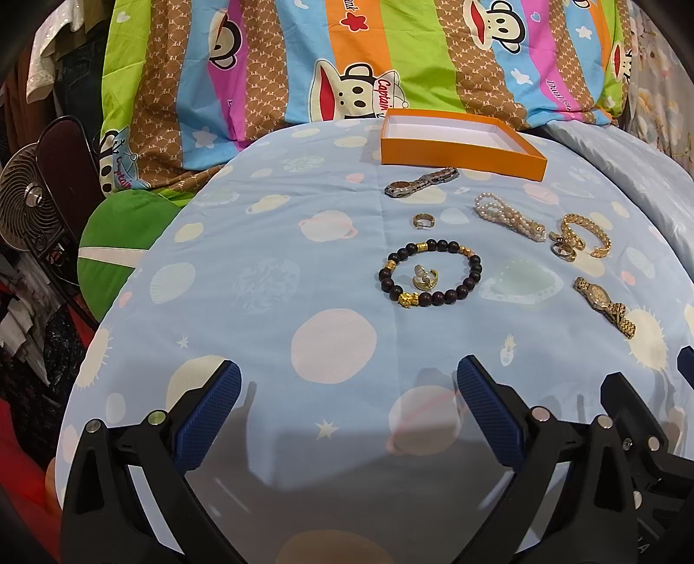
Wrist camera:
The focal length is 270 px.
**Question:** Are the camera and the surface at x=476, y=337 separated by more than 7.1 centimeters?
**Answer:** Yes.

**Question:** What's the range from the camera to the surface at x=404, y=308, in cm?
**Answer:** 15.3 centimeters.

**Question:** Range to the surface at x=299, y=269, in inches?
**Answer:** 7.3 inches.

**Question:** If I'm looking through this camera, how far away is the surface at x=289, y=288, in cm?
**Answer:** 17.3 centimeters.

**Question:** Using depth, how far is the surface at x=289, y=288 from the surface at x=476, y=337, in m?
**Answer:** 0.119 meters.

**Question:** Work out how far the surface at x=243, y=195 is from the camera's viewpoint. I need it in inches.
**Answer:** 10.9 inches.

